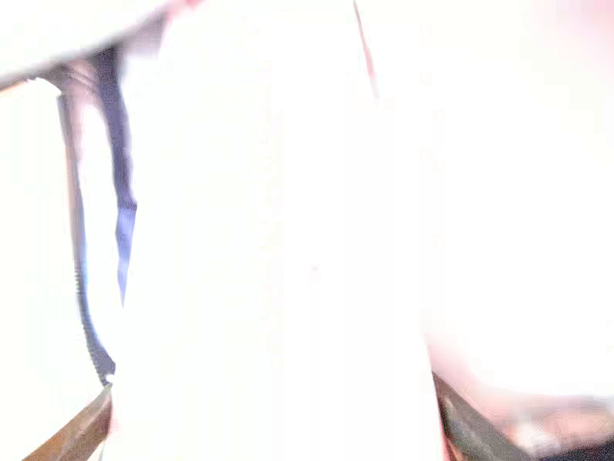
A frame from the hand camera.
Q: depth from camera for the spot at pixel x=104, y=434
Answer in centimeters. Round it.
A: 6 cm
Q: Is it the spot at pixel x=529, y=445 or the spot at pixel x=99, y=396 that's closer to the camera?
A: the spot at pixel x=99, y=396
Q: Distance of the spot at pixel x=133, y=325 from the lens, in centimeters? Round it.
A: 8 cm
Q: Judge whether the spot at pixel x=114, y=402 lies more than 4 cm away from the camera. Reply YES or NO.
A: YES
